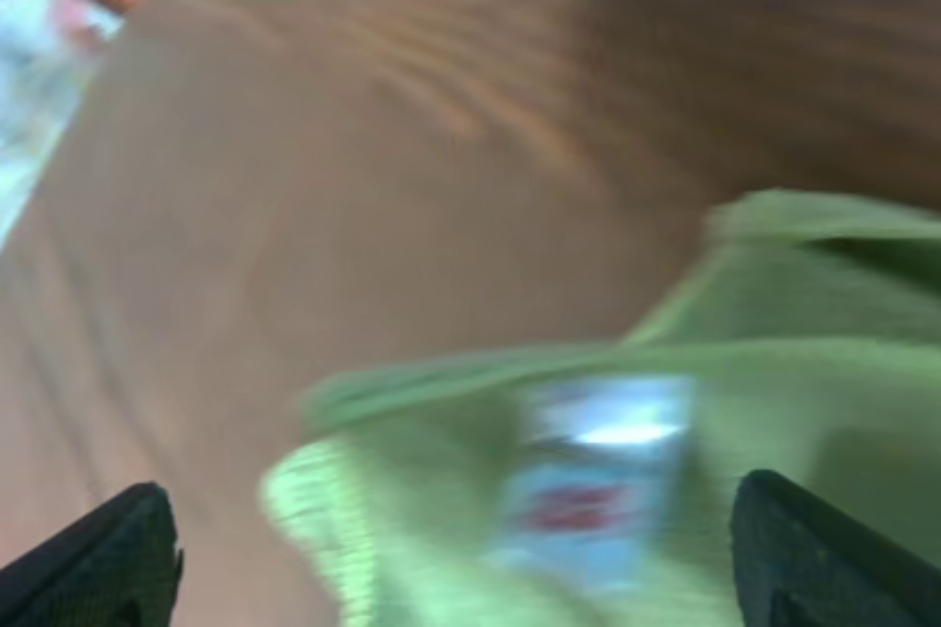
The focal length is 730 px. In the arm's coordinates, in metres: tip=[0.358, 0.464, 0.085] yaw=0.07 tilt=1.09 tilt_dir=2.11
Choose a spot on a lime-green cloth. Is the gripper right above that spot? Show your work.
Lime-green cloth: pixel (921, 351)
Where the gripper would land: (697, 577)
Offset right in the image ≈ 0.051 m
Offset up in the image ≈ 0.035 m
Image right, in the arm's axes = (cos(yaw), sin(yaw)) = (cos(0.07), sin(0.07)) = (0.998, 0.070)
Image up, in the arm's axes = (-sin(yaw), cos(yaw)) = (-0.070, 0.998)
Move = offset right × image right + offset up × image up = 0.051 × (0.998, 0.070) + 0.035 × (-0.070, 0.998) = (0.048, 0.039) m
Goal = tip + move = (0.358, 0.464) + (0.048, 0.039) = (0.406, 0.503) m
Distance to move = √(0.048² + 0.039²) = 0.062 m
Lined up (within 0.02 m)? 0.062 ≥ 0.02, so no
